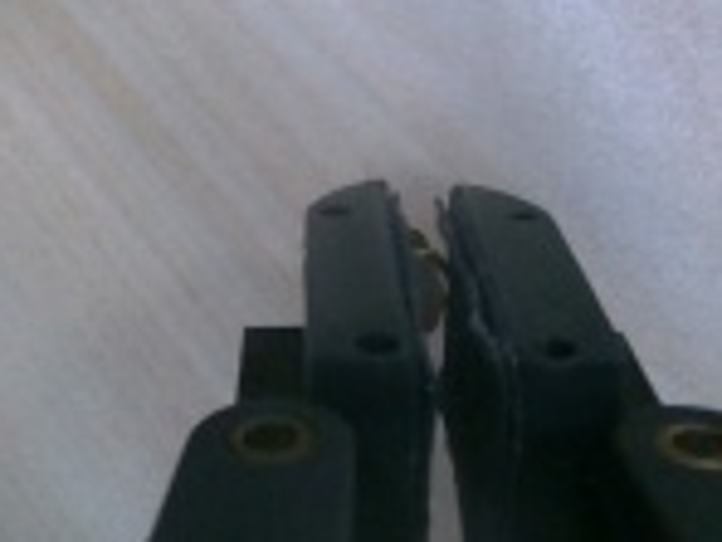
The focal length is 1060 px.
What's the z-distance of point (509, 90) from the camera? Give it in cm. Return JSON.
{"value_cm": 11.7}
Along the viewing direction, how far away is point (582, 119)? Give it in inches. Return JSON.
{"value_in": 4.6}
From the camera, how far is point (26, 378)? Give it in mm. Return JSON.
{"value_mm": 126}
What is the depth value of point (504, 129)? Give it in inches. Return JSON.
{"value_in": 4.6}
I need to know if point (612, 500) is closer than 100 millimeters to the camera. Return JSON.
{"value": true}
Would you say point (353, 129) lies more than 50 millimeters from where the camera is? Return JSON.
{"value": true}
